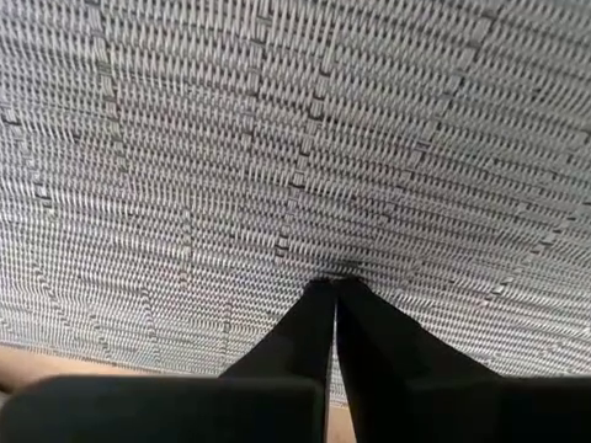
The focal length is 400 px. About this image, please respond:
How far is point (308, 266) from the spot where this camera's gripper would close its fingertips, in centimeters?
1.4

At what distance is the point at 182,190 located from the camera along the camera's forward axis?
9.0 cm

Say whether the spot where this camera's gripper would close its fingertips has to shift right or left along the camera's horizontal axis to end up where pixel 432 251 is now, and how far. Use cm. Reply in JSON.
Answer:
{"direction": "right", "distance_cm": 2.2}

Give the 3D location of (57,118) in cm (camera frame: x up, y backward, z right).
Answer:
(2.1, -8.1, -4.8)

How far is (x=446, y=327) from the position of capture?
11.4 cm

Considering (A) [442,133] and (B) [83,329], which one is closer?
(A) [442,133]

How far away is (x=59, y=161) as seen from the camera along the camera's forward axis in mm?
88

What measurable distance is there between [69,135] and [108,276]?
4.3cm

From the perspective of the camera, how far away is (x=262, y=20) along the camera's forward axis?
67 millimetres

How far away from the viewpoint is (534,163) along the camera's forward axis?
0.080m

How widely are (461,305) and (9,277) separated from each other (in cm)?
12.8

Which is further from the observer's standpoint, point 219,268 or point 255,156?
point 219,268

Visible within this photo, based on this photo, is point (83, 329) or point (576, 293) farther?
point (83, 329)

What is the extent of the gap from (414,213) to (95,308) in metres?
0.097

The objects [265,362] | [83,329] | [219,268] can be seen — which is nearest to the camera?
[265,362]

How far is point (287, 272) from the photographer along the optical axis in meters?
0.104

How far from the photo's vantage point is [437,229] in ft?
0.302

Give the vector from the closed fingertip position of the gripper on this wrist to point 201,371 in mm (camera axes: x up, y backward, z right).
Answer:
(-32, -30, -44)

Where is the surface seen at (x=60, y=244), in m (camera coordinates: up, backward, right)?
(-0.006, -0.104, -0.061)

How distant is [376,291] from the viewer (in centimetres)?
10.6

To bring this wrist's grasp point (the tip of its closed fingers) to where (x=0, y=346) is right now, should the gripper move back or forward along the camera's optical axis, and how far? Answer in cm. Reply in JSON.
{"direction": "forward", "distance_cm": 3.0}

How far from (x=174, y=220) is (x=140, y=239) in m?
0.012

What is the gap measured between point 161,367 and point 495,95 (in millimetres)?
131

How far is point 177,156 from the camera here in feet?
0.277

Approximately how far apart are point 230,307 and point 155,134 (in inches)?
2.16

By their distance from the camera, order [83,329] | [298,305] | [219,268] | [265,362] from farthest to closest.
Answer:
[83,329], [219,268], [298,305], [265,362]

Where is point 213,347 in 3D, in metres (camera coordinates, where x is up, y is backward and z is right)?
(-0.041, -0.129, -0.027)
